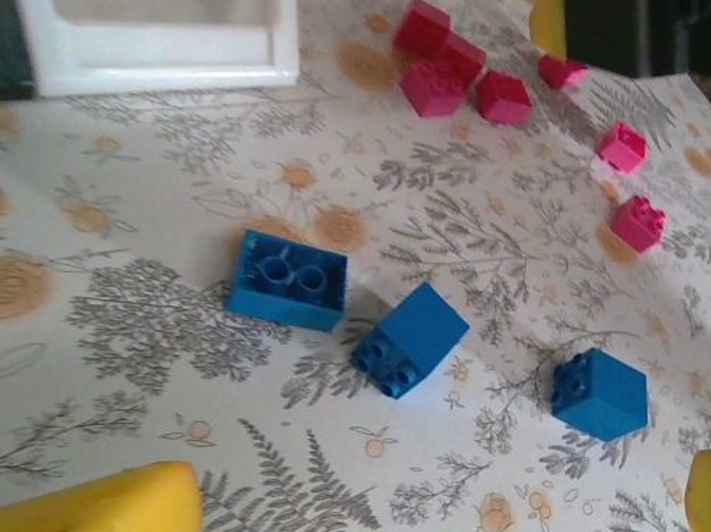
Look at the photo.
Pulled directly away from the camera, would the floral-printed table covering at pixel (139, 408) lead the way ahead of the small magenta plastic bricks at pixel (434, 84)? no
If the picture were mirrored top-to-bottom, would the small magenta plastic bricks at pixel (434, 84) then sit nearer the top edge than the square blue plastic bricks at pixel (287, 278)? no
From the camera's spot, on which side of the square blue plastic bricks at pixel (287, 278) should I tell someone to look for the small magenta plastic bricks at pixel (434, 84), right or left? right
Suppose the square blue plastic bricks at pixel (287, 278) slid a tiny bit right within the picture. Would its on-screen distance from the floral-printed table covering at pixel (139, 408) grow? yes
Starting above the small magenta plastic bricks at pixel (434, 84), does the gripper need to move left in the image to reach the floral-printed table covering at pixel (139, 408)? yes
